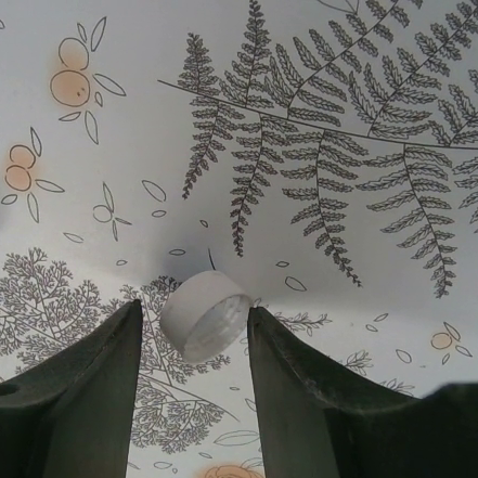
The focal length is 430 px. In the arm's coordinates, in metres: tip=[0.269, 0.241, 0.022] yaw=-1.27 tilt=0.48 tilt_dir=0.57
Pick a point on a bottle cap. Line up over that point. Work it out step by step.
Bottle cap: pixel (205, 314)
Where the gripper would land: (194, 313)
Offset right in the picture: about 0.005 m
Offset up in the picture: about 0.007 m
Picture right, in the arm's axes = (cos(yaw), sin(yaw)) = (cos(-1.27), sin(-1.27)) = (0.296, -0.955)
Picture up, in the arm's axes = (-sin(yaw), cos(yaw)) = (0.955, 0.296)
Move = offset right * picture right + offset up * picture up = 0.005 * (0.296, -0.955) + 0.007 * (0.955, 0.296) = (0.008, -0.003) m
New position = tip + move = (0.269, 0.241) + (0.008, -0.003) = (0.277, 0.238) m
Length of the move = sqrt(0.008^2 + (-0.003)^2) = 0.009 m
Already lined up (within 0.02 m)? 0.009 < 0.02, so yes
